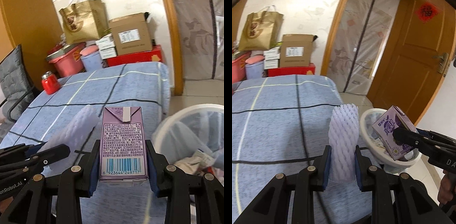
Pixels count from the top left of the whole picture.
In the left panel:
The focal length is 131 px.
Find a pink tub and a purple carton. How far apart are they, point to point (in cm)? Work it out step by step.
Pink tub: pixel (68, 62), depth ≈ 89.5 cm
Purple carton: pixel (123, 143), depth ≈ 10.1 cm
Offset across the image ≈ 58.0 cm
Depth offset = 89.5 - 10.1 = 79.4 cm
Distance = sqrt(offset across the image^2 + depth offset^2) = sqrt(58.0^2 + 79.4^2) = 98.3 cm
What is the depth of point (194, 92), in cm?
109.9
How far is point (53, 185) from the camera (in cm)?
6.3
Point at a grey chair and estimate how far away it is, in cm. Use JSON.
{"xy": [11, 79], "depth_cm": 59.7}
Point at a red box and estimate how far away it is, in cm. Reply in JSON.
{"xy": [135, 56], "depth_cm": 83.4}
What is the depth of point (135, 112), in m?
0.121
